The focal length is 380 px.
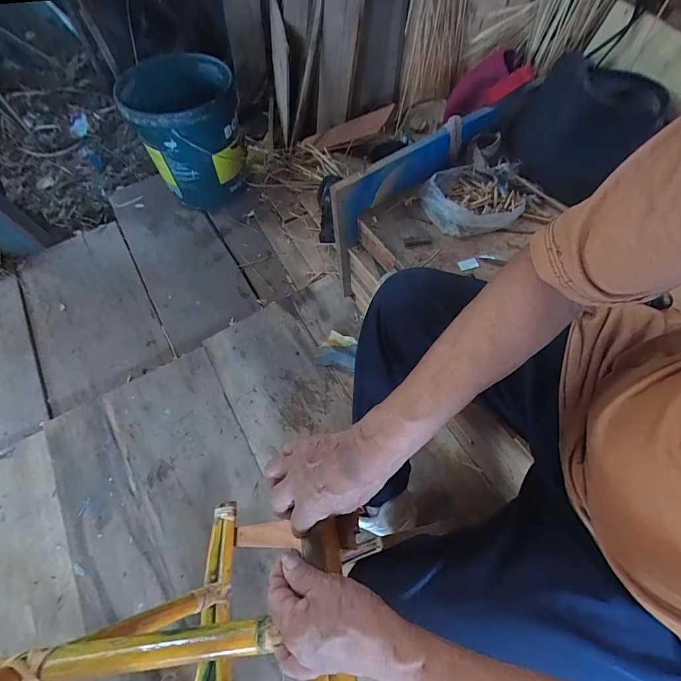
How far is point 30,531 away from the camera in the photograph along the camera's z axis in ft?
2.497

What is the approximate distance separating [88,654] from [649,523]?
528 mm

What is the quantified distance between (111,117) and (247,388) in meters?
1.600

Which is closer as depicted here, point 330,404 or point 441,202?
point 441,202

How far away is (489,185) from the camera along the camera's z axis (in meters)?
0.712

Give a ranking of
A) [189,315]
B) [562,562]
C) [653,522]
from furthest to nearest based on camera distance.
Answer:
[189,315]
[562,562]
[653,522]

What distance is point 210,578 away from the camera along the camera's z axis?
67.5 centimetres

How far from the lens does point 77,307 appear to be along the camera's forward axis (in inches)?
41.76

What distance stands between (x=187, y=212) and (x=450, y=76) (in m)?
0.921

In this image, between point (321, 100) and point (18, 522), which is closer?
point (18, 522)

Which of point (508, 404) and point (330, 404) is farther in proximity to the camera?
point (330, 404)

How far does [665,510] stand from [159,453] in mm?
856

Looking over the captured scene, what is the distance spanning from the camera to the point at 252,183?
1197 millimetres

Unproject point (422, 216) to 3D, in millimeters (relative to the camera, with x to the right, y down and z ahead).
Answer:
(154, -233, 708)

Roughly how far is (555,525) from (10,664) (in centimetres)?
56.8

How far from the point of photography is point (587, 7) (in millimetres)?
668

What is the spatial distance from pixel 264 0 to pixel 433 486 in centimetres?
182.2

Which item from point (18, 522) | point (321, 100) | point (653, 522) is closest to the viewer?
point (653, 522)

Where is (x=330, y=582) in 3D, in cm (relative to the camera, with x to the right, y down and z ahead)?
(-0.9, 20.3, 31.7)

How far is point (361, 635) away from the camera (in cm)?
28.3

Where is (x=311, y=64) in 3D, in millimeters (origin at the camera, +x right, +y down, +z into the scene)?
(-101, -943, 1292)

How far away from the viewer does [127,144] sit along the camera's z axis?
1619mm

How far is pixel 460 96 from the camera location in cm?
72.1
